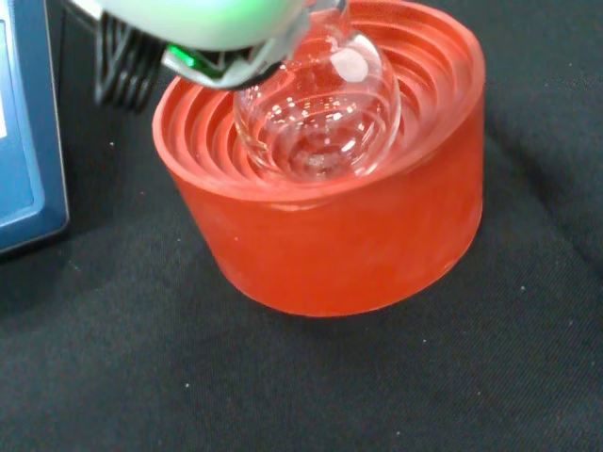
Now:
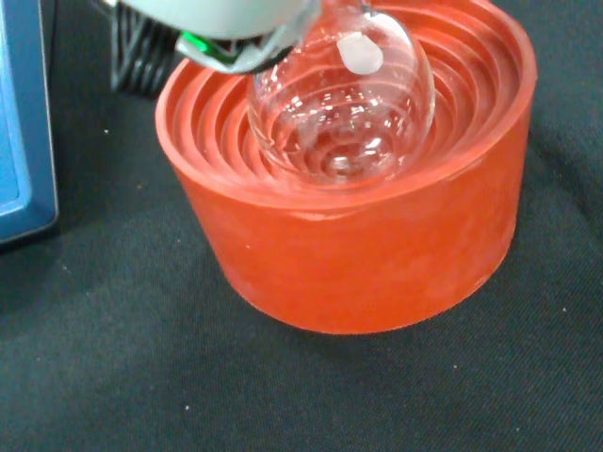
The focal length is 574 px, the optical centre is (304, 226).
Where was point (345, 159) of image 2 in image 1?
[323, 159]
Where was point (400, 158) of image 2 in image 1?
[372, 156]
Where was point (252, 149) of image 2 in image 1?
[241, 154]
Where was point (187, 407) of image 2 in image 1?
[187, 385]
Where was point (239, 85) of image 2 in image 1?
[227, 98]
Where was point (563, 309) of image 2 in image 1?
[522, 287]
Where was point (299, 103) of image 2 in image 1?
[278, 111]
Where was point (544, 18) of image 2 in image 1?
[513, 25]
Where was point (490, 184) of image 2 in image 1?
[447, 175]
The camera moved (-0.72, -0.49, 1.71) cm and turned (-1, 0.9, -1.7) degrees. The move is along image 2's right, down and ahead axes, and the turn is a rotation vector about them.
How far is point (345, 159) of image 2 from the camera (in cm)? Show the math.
In image 1: (323, 159)
Lens distortion: small
Corrected for the turn = (323, 159) rotated by (1, -0.9, 1.7) degrees = (316, 149)
Parallax in x = 316 - 345 = -29 px
Pixels from centre = 316 - 304 = 12 px
Depth = (focal length * move right - pixels from centre * move ahead) / parallax = (574 * (-0.72) - 12 * 1.71) / (-29) = (-413.28 - 20.52) / (-29) = -433.8 / (-29) = 15.0 cm
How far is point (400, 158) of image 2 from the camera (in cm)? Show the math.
In image 1: (372, 156)
Lens distortion: small
Corrected for the turn = (372, 156) rotated by (1, -0.9, 1.7) degrees = (365, 148)
Parallax in x = 365 - 400 = -35 px
Pixels from centre = 365 - 304 = 61 px
Depth = (focal length * move right - pixels from centre * move ahead) / parallax = (574 * (-0.72) - 61 * 1.71) / (-35) = (-413.28 - 104.31) / (-35) = -517.59 / (-35) = 14.8 cm
